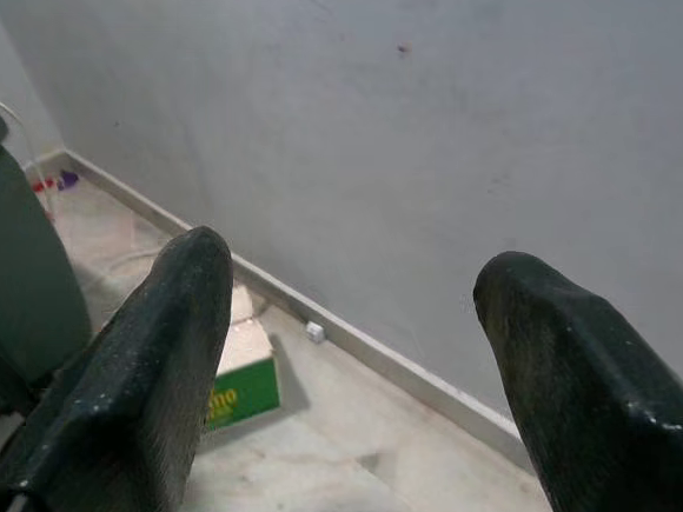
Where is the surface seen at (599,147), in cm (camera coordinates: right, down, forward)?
(24.8, -10.4, 46.1)

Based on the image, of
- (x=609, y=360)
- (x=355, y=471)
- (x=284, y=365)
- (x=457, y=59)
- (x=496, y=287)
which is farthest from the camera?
(x=284, y=365)

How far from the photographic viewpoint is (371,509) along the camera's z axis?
0.810 meters

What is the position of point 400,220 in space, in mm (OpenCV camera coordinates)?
(87, -52, 704)

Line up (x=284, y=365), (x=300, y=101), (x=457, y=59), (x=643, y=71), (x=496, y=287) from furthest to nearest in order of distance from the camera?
1. (x=284, y=365)
2. (x=300, y=101)
3. (x=457, y=59)
4. (x=643, y=71)
5. (x=496, y=287)

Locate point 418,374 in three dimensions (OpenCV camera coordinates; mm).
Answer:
(143, 221, 890)

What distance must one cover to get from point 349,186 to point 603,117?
376 millimetres

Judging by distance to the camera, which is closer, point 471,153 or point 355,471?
point 471,153

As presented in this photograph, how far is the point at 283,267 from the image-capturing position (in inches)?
40.81

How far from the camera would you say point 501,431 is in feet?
2.682

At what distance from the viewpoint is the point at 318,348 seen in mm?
1035

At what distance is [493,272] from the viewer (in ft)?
0.315

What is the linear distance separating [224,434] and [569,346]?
3.099 feet

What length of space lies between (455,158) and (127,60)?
0.755 metres

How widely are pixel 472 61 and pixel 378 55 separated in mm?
123

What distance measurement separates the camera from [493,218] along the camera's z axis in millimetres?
591

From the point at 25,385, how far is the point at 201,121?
557 mm

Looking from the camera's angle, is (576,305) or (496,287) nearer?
(576,305)

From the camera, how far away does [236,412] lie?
0.892m

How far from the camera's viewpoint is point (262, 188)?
902 mm

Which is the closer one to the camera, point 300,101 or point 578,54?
point 578,54

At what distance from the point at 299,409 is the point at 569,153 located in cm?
68.6

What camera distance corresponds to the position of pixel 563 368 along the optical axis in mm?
69
